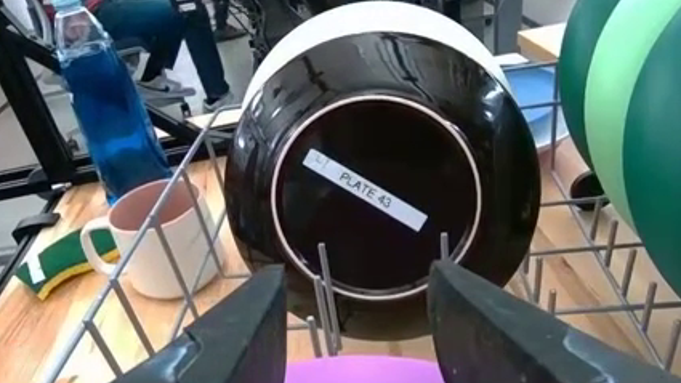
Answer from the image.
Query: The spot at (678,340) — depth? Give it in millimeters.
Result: approx. 386 mm
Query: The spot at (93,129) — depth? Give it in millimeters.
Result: approx. 644 mm
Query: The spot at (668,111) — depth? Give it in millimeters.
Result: approx. 286 mm
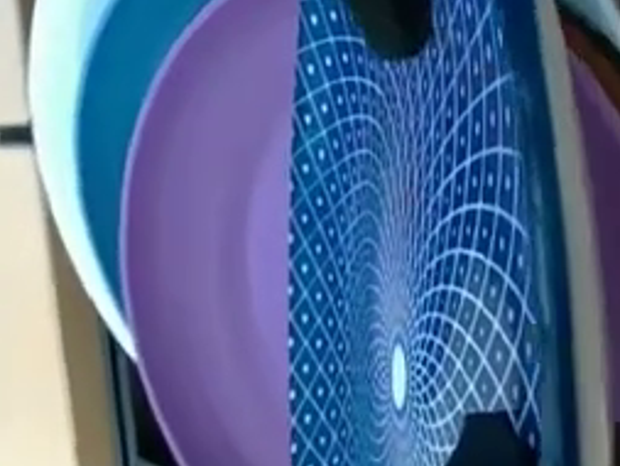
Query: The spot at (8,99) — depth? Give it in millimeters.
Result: approx. 465 mm
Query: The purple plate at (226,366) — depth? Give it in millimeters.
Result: approx. 282 mm
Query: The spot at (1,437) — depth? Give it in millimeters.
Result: approx. 550 mm
